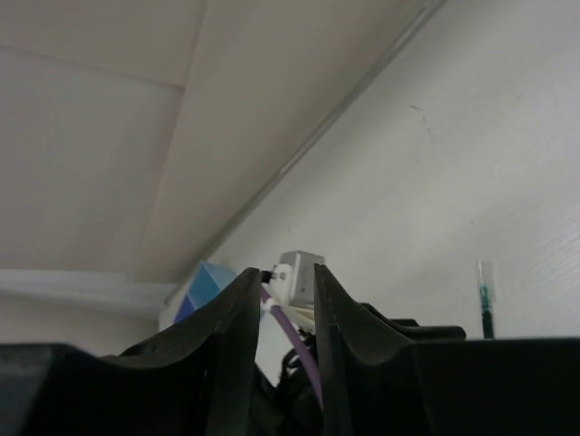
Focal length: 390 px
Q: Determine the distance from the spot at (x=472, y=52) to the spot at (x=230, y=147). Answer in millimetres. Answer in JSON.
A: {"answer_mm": 439}
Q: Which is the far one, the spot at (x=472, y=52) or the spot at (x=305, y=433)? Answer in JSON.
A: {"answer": "spot at (x=472, y=52)"}
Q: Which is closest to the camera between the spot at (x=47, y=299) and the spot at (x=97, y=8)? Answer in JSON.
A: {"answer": "spot at (x=97, y=8)"}
